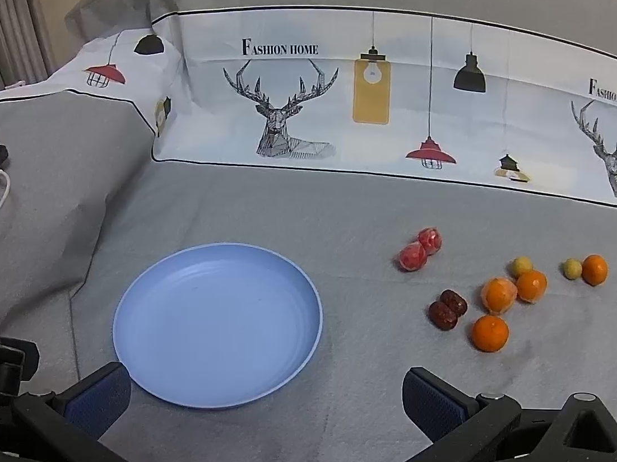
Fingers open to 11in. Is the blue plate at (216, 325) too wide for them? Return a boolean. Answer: False
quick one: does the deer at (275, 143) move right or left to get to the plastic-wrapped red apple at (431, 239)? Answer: Right.
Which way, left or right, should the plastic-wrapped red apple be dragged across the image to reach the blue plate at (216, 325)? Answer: Left.
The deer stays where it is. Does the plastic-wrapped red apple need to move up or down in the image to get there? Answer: Up.
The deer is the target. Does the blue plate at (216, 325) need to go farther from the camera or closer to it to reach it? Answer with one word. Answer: Farther.
